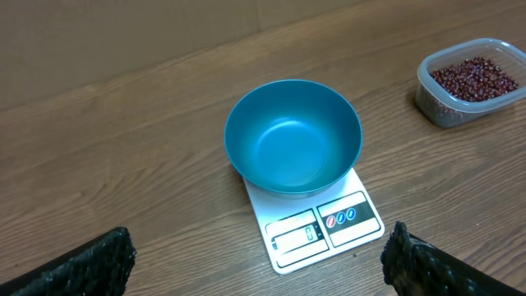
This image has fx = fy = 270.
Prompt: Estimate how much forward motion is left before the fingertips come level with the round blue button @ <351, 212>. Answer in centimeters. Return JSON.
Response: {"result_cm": 20.9}

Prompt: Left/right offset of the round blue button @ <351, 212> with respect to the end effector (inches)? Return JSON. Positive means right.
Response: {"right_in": 4.6}

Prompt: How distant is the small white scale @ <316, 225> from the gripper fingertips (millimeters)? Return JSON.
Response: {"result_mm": 271}

